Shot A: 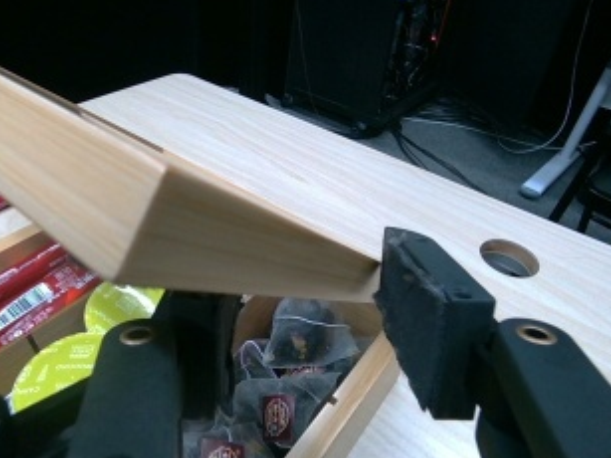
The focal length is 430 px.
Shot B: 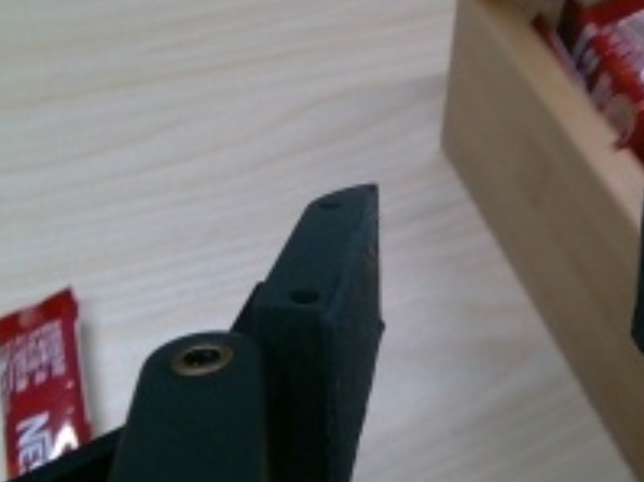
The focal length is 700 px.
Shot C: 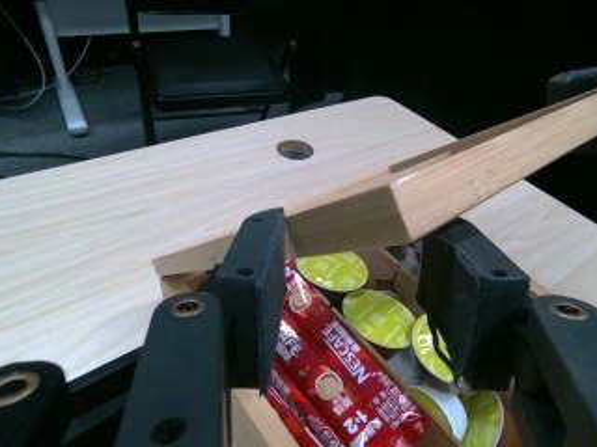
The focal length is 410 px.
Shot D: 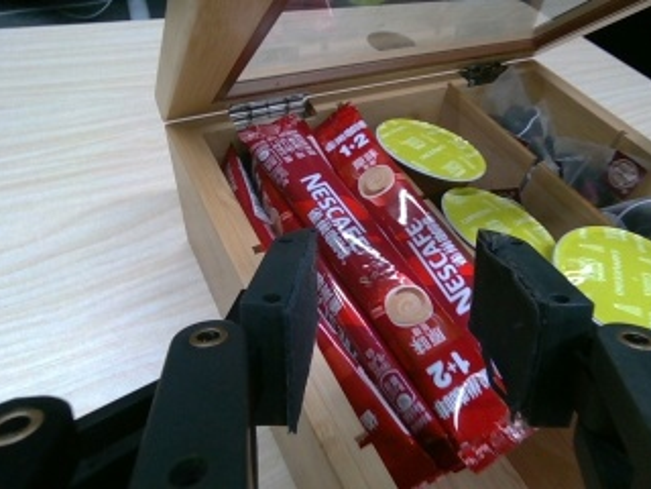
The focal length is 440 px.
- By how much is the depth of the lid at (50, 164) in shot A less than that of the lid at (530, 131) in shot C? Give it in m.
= 0.05
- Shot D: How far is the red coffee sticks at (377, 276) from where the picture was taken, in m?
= 0.14
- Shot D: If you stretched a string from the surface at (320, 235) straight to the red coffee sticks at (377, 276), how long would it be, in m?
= 0.03
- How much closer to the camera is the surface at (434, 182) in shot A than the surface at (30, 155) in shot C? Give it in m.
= 1.03
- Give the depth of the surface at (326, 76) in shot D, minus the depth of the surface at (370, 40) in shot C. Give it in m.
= -1.24
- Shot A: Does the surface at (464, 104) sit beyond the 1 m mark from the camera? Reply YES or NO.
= YES
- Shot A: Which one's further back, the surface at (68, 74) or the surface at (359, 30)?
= surface at (359, 30)
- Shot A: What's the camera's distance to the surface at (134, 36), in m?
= 1.40
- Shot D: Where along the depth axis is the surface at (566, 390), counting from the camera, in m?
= 0.07
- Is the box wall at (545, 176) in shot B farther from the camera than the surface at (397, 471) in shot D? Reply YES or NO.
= YES
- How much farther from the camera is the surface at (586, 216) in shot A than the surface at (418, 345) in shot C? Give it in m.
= 0.99
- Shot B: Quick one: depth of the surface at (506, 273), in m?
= 0.24
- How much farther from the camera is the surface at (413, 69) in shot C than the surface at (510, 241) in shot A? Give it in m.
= 0.94
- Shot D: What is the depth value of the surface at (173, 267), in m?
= 0.24
